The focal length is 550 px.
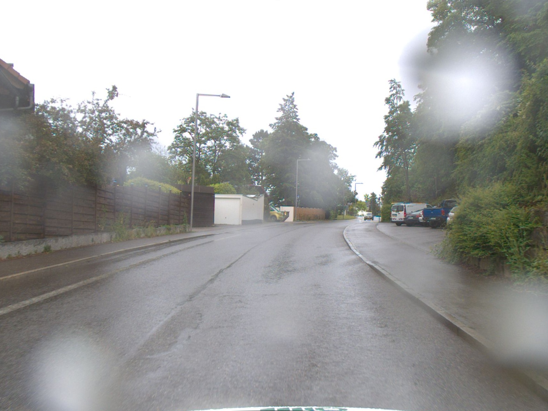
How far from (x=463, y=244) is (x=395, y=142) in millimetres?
59742

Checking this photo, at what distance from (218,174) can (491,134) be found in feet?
172

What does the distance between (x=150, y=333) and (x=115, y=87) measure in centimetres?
1163

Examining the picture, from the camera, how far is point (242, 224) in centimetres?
4887

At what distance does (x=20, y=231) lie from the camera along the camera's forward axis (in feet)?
46.6

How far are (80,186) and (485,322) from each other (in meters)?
12.3

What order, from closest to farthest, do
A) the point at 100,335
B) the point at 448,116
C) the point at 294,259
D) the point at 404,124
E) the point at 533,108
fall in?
the point at 100,335
the point at 533,108
the point at 294,259
the point at 448,116
the point at 404,124

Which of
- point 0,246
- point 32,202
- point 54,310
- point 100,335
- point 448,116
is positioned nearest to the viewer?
point 100,335

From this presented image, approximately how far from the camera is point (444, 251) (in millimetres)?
15225

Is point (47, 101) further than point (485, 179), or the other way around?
point (47, 101)

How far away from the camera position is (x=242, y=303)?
9000mm

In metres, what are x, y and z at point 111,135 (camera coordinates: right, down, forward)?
(-5.18, -2.12, 17.62)

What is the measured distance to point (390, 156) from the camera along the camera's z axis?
67.9m

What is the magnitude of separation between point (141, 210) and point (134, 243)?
12.9 feet

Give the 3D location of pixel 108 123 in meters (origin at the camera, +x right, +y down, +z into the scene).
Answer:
(-5.22, -2.46, 17.38)

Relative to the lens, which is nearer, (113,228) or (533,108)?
(533,108)

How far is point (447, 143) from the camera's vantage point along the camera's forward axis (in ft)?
197

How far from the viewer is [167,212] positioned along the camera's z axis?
2875 centimetres

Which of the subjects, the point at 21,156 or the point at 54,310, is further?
the point at 21,156

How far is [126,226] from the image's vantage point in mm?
22394

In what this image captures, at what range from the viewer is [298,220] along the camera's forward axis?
247ft

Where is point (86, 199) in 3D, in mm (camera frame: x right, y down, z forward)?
(-6313, -206, 18610)

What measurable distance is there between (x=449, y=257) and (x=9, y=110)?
15.2 meters
